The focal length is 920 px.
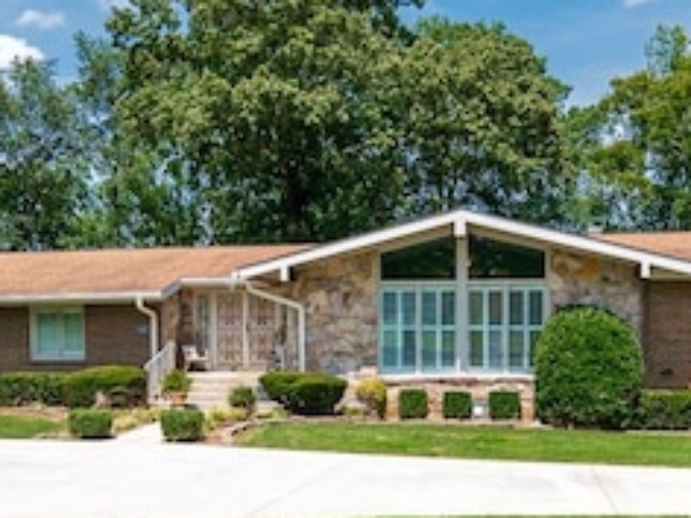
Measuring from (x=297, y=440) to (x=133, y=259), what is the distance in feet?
36.3

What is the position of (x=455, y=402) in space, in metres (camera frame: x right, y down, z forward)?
(2.12, 2.81, 17.57)

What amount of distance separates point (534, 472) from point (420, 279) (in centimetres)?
821

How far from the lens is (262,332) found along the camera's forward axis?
71.3 feet

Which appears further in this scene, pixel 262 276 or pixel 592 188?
pixel 592 188

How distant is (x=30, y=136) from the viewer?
4311 cm

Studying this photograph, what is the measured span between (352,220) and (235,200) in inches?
194

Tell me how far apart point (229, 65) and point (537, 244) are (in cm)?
1577

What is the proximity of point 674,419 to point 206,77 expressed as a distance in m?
19.8

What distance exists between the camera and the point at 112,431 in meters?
16.7

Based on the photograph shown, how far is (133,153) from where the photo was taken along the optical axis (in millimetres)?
40395

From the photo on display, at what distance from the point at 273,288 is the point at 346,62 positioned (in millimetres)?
12534

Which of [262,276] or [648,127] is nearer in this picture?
[262,276]

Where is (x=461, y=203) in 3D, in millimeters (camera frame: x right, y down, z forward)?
(4132, -1859, 33588)

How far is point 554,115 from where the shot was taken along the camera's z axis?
3193 centimetres

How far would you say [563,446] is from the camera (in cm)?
1418

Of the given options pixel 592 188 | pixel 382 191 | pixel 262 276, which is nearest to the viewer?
pixel 262 276

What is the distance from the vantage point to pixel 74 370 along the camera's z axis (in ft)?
72.1

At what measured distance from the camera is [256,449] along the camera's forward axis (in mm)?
14534

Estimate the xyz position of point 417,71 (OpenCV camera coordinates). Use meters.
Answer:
(2.34, -6.00, 31.38)

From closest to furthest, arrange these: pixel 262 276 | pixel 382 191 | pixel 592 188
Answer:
pixel 262 276 → pixel 382 191 → pixel 592 188

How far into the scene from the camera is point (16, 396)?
20961mm
